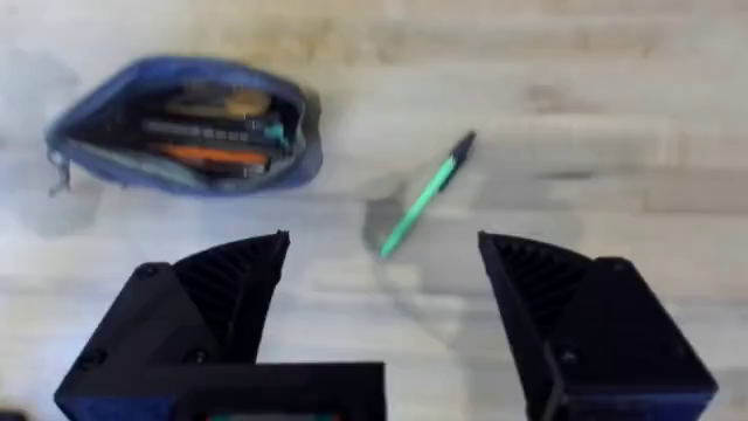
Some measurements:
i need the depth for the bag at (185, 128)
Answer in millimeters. I'd estimate 395 mm.
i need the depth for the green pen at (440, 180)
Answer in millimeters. I'd estimate 397 mm.
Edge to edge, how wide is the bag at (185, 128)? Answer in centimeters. About 10.9 cm across.
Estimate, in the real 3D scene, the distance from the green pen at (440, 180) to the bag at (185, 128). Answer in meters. Somewhere around 0.241 m.
